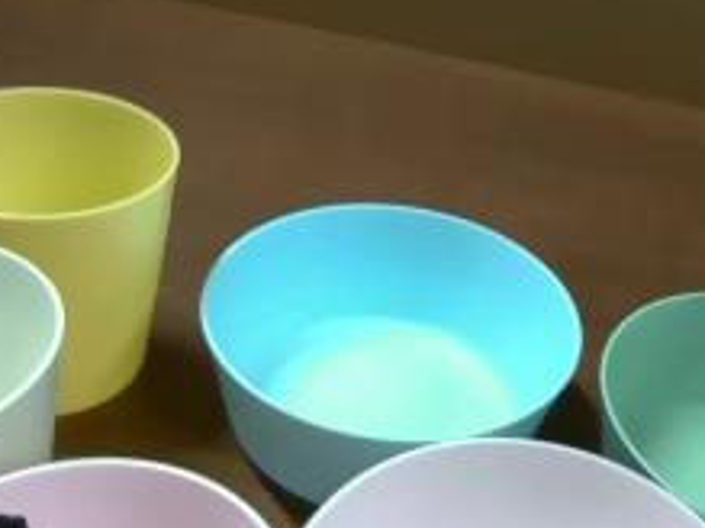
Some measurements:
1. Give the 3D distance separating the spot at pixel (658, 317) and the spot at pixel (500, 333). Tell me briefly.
The distance is about 5.8 cm.
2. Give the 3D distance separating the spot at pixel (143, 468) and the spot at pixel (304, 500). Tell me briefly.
The distance is about 11.3 cm.
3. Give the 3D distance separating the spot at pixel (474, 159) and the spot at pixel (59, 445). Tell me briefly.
The distance is about 25.3 cm.
